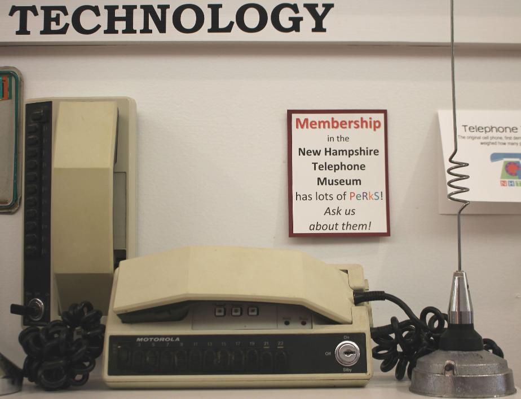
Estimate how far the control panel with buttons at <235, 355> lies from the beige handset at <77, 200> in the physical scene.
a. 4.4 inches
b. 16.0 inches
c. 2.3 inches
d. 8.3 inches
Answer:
d.
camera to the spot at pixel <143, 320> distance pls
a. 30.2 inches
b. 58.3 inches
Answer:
a.
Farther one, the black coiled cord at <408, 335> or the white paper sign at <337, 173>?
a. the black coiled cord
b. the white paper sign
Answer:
b.
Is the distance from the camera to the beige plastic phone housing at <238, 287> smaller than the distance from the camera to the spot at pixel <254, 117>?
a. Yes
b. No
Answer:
a.
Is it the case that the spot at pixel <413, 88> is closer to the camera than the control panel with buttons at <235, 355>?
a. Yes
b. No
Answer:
b.
